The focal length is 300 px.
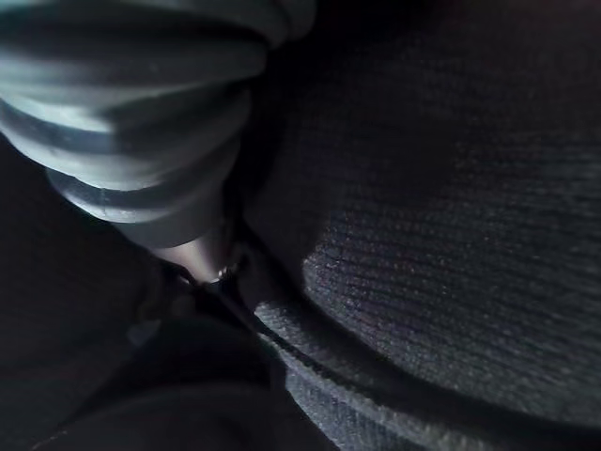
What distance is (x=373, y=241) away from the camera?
62mm

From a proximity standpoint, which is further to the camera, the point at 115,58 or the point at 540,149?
the point at 540,149

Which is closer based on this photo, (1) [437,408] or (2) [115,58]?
(2) [115,58]

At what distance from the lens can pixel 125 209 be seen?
0.207ft

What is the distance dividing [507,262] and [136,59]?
2.96 inches

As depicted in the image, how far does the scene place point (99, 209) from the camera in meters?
0.06

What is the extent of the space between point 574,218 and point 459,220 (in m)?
0.04

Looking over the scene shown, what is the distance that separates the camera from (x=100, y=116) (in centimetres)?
4.9

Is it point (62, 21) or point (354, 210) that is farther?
point (354, 210)

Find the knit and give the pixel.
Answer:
[441,235]

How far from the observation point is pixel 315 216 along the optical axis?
0.07 metres

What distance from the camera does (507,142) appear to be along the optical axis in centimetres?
5.6

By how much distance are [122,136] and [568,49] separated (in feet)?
0.29

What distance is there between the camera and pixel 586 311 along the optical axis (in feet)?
0.18

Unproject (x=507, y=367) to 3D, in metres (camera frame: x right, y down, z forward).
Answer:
(0.046, 0.027, 0.061)

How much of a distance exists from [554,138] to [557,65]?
1.7cm

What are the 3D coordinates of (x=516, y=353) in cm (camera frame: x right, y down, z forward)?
(4.6, 2.3, 6.0)

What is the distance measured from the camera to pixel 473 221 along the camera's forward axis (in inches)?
2.38
